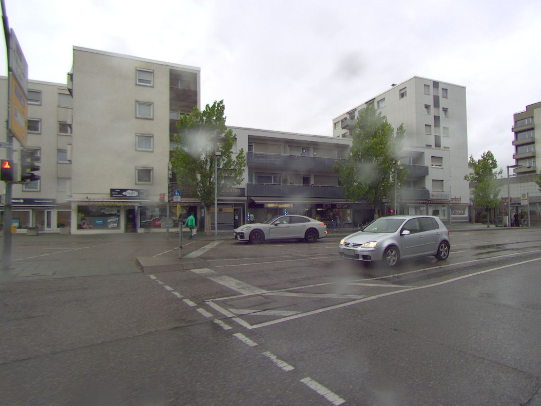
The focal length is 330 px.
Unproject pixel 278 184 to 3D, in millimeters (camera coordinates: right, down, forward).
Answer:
(749, -1624, 31362)

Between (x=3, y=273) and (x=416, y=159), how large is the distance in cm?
4020

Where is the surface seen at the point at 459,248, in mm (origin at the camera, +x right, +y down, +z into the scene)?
(7629, 1756, 13054)

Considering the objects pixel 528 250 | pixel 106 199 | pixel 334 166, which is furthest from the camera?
pixel 334 166

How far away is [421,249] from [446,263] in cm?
86

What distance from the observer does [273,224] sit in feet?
55.8

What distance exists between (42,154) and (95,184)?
1107 cm

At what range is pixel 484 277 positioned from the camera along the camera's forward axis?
7.52 m

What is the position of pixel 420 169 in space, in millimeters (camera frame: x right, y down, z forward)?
(17738, -3771, 38458)

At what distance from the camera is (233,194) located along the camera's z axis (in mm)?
30310

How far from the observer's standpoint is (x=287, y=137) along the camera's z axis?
3299 cm

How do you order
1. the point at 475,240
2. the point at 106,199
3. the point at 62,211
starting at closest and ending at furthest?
the point at 475,240, the point at 106,199, the point at 62,211

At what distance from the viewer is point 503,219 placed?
36.7 metres

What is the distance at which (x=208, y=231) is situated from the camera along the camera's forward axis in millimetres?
24261

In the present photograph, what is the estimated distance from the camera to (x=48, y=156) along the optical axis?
3429 centimetres

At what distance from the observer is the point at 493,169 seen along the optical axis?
1411 inches

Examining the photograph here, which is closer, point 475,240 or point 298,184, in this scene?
point 475,240

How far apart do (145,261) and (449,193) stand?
158 ft

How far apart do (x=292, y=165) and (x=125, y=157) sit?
48.9 ft

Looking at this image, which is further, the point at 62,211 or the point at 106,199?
the point at 62,211

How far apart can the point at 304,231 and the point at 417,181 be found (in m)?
27.6

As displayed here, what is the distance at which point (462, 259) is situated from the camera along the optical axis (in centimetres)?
1031
